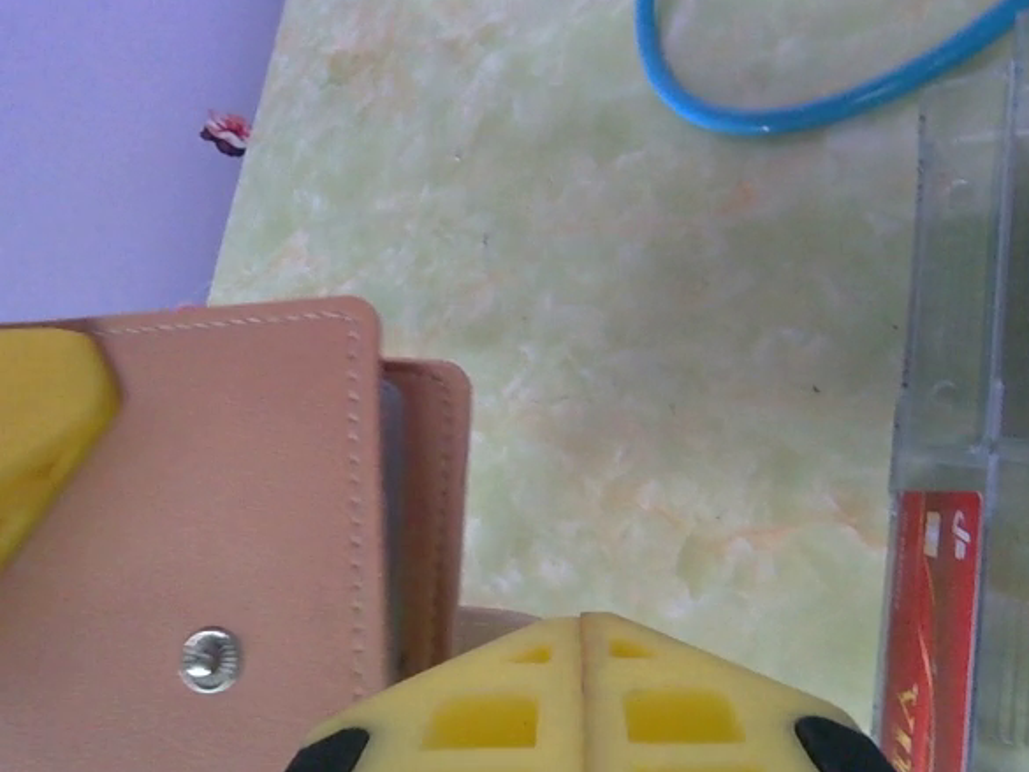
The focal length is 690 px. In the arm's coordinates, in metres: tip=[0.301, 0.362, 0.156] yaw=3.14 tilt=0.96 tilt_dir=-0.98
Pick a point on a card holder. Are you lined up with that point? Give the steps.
Card holder: pixel (211, 484)
Spot straight below the gripper: (884, 614)
Error right in the picture ≈ -0.039 m
Error up in the picture ≈ 0.023 m
Picture right, in the arm's axes = (cos(yaw), sin(yaw)) = (cos(3.14), sin(3.14)) = (-1.000, 0.002)
Picture up, in the arm's axes = (-sin(yaw), cos(yaw)) = (-0.002, -1.000)
Move = error right · picture right + error up · picture up = -0.039 · (-1.000, 0.002) + 0.023 · (-0.002, -1.000) = (0.039, -0.023) m
Goal = tip + move = (0.301, 0.362) + (0.039, -0.023) = (0.340, 0.339) m
Length of the move = √(0.039² + (-0.023)²) = 0.045 m
Lined up (within 0.02 m)? 0.045 ≥ 0.02, so no
